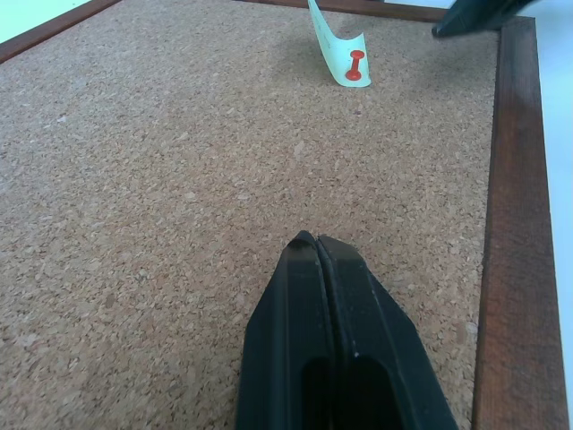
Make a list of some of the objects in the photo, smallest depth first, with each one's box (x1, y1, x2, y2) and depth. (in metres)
brown cork board: [0, 1, 497, 428], 0.137 m
red push pin: [346, 50, 365, 81], 0.173 m
light green paper note: [308, 0, 371, 87], 0.181 m

